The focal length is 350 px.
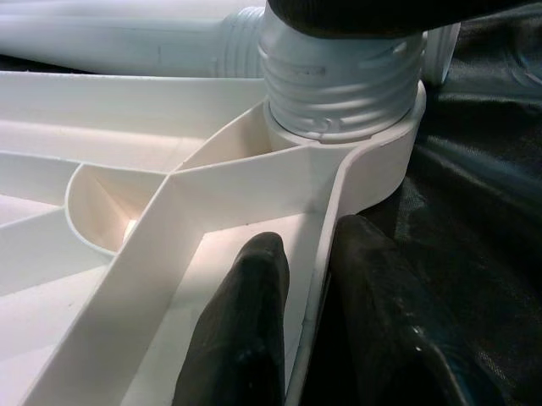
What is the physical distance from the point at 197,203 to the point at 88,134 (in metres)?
0.117

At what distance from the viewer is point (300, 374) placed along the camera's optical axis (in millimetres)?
70

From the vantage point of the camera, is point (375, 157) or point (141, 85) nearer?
point (375, 157)

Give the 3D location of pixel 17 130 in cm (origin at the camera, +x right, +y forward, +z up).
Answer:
(-17.1, 22.4, 4.7)

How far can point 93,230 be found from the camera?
130 millimetres

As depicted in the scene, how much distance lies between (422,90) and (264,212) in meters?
0.075

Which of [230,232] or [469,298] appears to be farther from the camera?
[230,232]

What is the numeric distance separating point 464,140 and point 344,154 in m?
0.067

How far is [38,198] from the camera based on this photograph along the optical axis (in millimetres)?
164

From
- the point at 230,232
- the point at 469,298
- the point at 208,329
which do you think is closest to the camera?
the point at 208,329

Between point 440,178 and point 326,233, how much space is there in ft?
0.221

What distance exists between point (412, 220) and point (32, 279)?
153 mm

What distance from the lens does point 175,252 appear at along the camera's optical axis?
127 millimetres

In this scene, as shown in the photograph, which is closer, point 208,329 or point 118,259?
point 208,329

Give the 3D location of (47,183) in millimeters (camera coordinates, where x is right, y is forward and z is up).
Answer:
(-104, 155, 9)

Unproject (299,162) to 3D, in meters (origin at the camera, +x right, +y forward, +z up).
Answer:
(0.008, 0.113, 0.013)

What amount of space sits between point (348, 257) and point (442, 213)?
0.198 feet

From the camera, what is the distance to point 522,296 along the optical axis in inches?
3.73

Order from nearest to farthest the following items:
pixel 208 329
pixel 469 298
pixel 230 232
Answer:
pixel 208 329 → pixel 469 298 → pixel 230 232

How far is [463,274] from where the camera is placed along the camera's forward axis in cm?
10.4

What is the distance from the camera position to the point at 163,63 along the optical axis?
0.192 m

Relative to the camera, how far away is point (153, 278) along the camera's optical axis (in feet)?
0.381

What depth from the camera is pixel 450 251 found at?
110 mm
